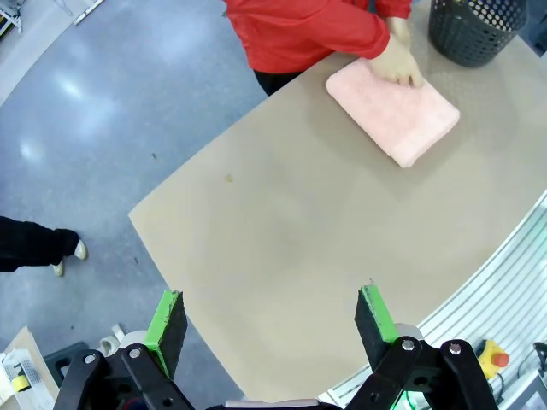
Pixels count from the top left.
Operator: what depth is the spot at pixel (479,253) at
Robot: ~0.560 m
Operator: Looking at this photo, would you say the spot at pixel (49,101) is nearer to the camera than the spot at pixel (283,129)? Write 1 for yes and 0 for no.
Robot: 0
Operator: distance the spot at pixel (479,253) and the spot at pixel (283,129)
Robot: ~0.518 m
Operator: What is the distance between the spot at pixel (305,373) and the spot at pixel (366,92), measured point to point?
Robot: ~0.605 m
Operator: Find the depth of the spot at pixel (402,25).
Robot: ~0.562 m
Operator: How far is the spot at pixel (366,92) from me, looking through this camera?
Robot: ~0.602 m
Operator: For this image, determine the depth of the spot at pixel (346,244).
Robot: ~0.619 m
